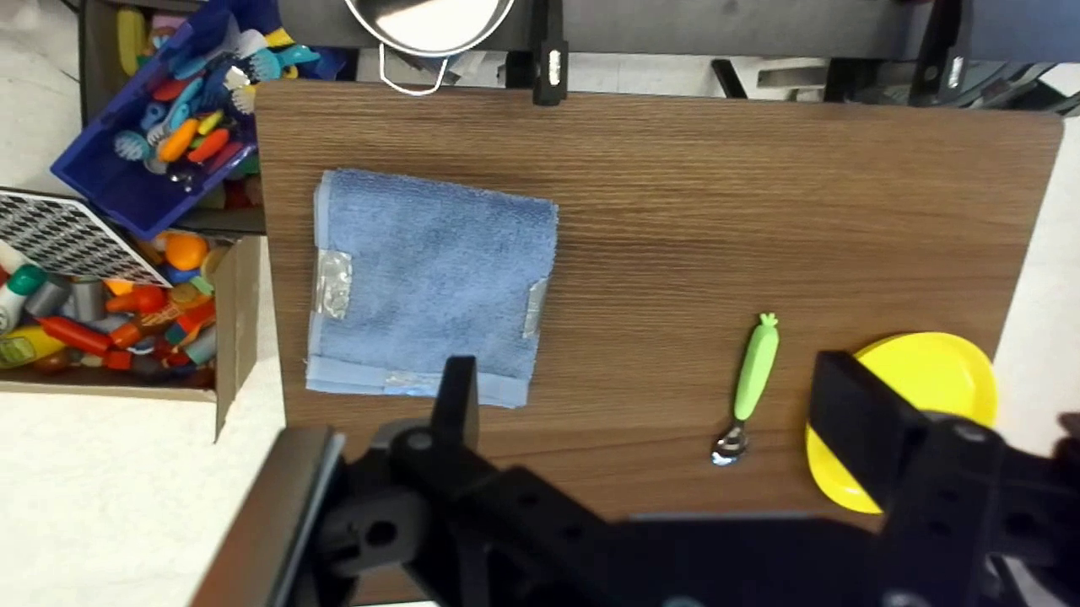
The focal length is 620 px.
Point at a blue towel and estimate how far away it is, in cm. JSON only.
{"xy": [431, 269], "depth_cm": 41.9}
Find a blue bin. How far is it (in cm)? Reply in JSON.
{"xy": [127, 201], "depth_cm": 78.4}
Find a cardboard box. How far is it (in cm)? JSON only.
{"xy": [240, 320], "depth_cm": 97.2}
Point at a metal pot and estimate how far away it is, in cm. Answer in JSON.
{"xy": [431, 52], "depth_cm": 36.9}
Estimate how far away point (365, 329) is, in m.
0.428
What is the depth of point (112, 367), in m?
1.013
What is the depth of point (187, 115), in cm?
77.7
